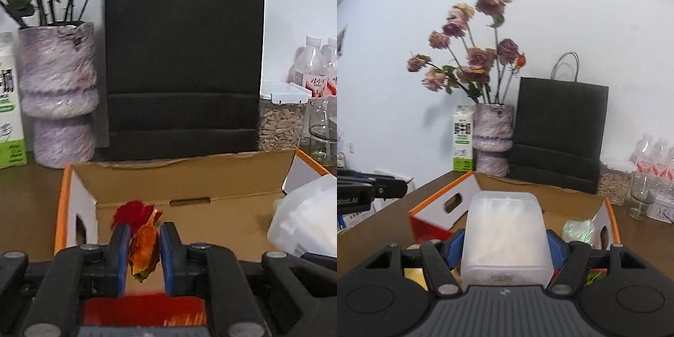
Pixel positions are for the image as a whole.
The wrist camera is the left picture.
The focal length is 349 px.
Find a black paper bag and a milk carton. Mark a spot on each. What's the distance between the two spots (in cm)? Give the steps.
Black paper bag: at (183, 66), depth ≈ 54.5 cm
Milk carton: at (0, 102), depth ≈ 54.8 cm
Difference across the image ≈ 31.0 cm
Depth difference = 54.8 − 54.5 = 0.3 cm
Total distance = √(difference across the image² + depth difference²) = √(31.0² + 0.3²) = 31.0 cm
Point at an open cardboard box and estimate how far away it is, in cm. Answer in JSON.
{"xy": [185, 180], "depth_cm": 47.3}
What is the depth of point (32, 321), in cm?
6.3
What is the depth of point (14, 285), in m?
0.083
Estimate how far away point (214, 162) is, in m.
0.468
